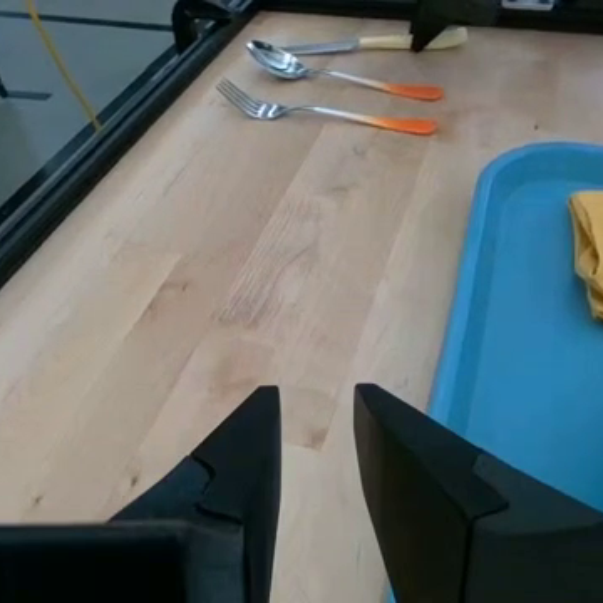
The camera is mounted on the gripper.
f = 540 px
Q1. Where's the tray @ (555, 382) relative to the claw, left or right?
1) left 2) right
A1. 2) right

Q2. How far is the tray beyond where the jaws currently end, along the gripper axis?
1) 4.0 inches 2) 2.3 inches 3) 11.8 inches 4) 6.9 inches
A2. 4) 6.9 inches

